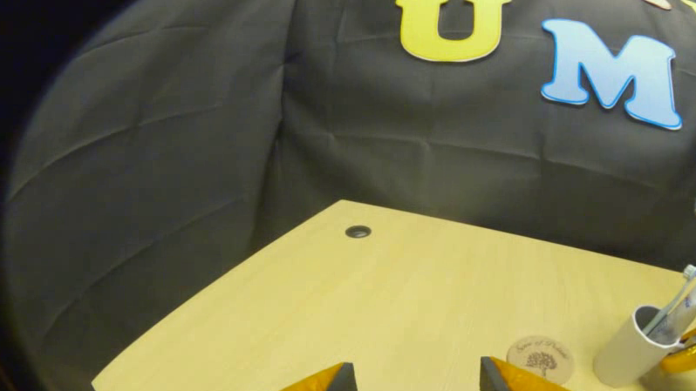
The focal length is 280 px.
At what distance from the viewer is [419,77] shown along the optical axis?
786 millimetres

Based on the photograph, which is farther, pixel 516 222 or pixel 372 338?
pixel 516 222

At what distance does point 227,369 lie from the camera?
0.271 m

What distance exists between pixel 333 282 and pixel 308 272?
0.060 m

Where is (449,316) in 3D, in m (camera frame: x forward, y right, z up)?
(0.340, 0.141, -0.197)

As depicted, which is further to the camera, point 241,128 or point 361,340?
point 241,128

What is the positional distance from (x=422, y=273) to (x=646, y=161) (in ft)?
2.441

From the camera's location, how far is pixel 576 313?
0.941 feet

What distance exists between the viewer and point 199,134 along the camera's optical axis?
78.4 cm

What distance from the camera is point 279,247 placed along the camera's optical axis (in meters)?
0.575

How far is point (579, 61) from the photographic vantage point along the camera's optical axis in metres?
0.492

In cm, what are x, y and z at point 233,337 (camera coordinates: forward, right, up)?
(33.0, -18.3, -21.7)

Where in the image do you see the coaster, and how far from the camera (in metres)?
(540,357), 0.225 metres

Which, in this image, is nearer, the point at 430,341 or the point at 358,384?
the point at 358,384

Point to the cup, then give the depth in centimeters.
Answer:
(627,353), 13.5 centimeters

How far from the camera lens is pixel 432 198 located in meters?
0.849

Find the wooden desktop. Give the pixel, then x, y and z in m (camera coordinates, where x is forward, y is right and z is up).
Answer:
(383, 314), at (0.360, 0.045, -0.194)

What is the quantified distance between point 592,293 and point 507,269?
185 mm

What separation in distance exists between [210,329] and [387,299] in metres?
0.292

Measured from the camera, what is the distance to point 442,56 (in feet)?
2.439
